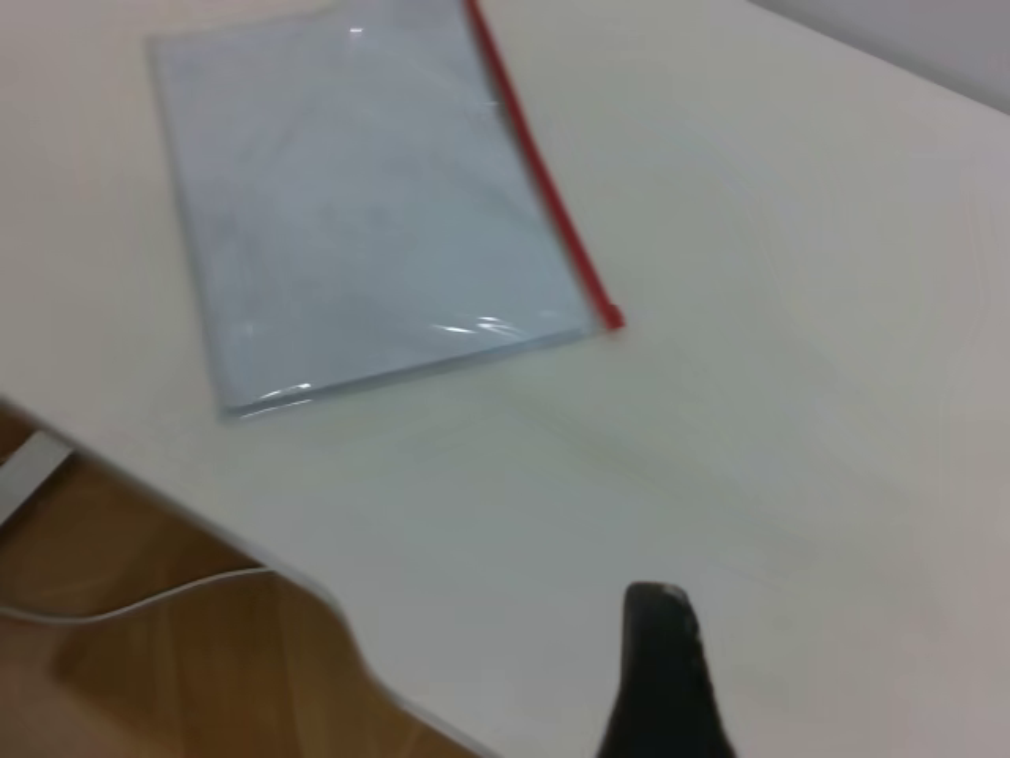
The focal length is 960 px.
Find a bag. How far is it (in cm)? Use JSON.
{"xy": [354, 206], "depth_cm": 60.6}
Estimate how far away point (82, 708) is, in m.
1.152
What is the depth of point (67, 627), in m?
1.198
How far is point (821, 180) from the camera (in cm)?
66.0
